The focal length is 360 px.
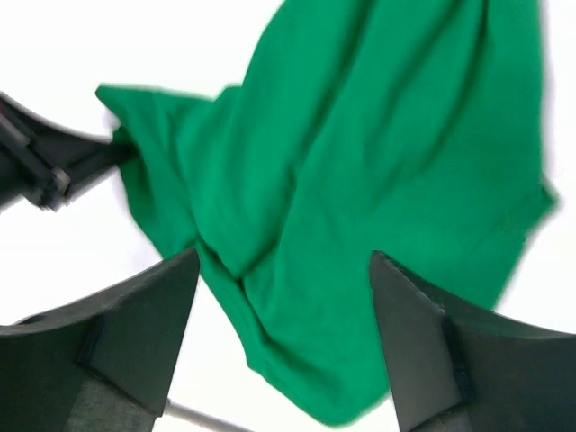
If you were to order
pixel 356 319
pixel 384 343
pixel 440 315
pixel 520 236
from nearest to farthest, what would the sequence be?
1. pixel 440 315
2. pixel 384 343
3. pixel 520 236
4. pixel 356 319

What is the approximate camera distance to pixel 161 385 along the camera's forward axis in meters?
0.110

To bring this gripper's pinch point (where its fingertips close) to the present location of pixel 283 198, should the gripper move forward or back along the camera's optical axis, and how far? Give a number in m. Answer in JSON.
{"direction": "forward", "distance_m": 0.128}

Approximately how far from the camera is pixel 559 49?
216mm

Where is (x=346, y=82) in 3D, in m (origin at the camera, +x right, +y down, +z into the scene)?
(0.039, -0.099, 0.265)

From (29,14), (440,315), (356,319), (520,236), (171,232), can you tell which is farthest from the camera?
(29,14)

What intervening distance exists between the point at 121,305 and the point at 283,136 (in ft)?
0.679

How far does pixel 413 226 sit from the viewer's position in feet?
0.854

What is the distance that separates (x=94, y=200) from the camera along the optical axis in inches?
16.31

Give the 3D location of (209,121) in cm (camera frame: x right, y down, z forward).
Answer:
(-7.3, -7.8, 29.7)

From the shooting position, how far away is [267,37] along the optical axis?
28.1 cm

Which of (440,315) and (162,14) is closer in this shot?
(440,315)

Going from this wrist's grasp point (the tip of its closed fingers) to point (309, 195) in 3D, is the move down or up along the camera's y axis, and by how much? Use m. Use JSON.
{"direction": "up", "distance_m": 0.033}

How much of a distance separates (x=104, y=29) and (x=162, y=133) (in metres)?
0.160

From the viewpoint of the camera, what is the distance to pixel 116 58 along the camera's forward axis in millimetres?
380

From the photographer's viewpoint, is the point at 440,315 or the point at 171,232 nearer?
the point at 440,315

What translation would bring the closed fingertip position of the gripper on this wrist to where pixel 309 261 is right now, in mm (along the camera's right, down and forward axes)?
(17, 20, 141)

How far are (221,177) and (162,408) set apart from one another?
0.666 ft

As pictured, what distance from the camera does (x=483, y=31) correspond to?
0.230 m

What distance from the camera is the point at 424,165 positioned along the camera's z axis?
255 millimetres

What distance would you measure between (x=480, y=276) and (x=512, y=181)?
6.9cm

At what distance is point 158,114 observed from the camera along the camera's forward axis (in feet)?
1.118

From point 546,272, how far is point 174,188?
305 millimetres

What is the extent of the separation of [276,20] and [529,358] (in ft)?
0.957

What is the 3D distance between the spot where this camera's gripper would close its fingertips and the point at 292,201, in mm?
132

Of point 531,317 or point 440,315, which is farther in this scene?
point 531,317

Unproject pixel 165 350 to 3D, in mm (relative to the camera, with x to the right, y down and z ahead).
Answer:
(-42, 44, 113)
